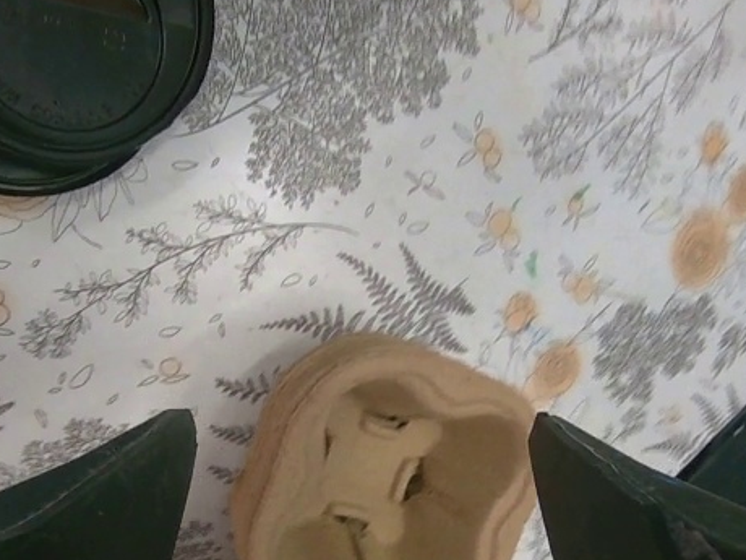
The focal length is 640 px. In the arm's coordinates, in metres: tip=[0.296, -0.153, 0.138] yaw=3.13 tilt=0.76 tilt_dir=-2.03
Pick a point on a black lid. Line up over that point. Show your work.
Black lid: pixel (59, 60)
Going straight down, the gripper lands at: (252, 339)
Offset right in the image ≈ -0.062 m
Offset up in the image ≈ 0.096 m
Image right, in the arm's axes = (cos(yaw), sin(yaw)) = (cos(3.13), sin(3.13)) = (-1.000, 0.012)
Image up, in the arm's axes = (-sin(yaw), cos(yaw)) = (-0.012, -1.000)
Move = offset right × image right + offset up × image up = -0.062 × (-1.000, 0.012) + 0.096 × (-0.012, -1.000) = (0.061, -0.097) m
New position = tip + move = (0.296, -0.153) + (0.061, -0.097) = (0.357, -0.250) m
Length of the move = √(0.061² + (-0.097)²) = 0.115 m
Lined up before the move (within 0.02 m)? 0.115 ≥ 0.02, so no
